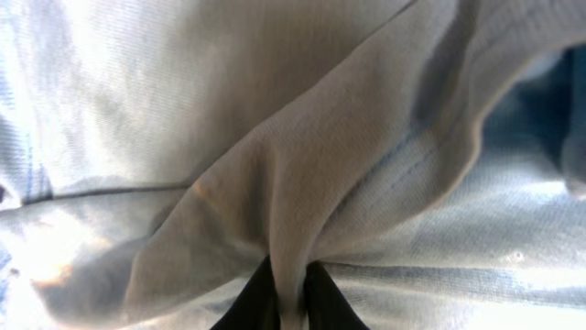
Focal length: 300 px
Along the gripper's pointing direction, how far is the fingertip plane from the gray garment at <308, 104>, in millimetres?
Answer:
10 mm.
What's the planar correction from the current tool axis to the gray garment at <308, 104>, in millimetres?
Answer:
Right: 5 mm, then up: 51 mm.
